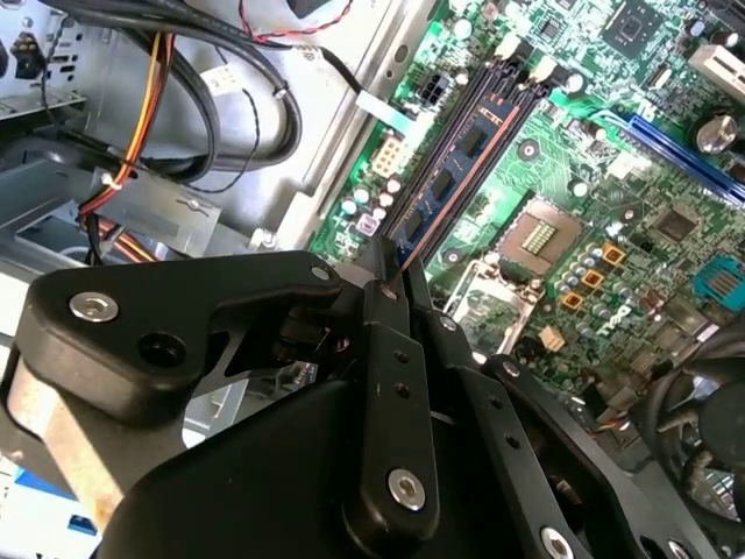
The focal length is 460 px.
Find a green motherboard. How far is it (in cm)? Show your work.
Location: (586, 262)
Opposite edges: (338, 199), (737, 199)
Size in the image = 737 - 338 = 399 px
Physical size ≈ 23.1 cm
Depth = focal length · physical size / size in the image = 460 · 23.1 / 399 = 26.6 cm
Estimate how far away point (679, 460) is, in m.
0.242
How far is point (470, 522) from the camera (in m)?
0.070
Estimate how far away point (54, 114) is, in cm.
22.3
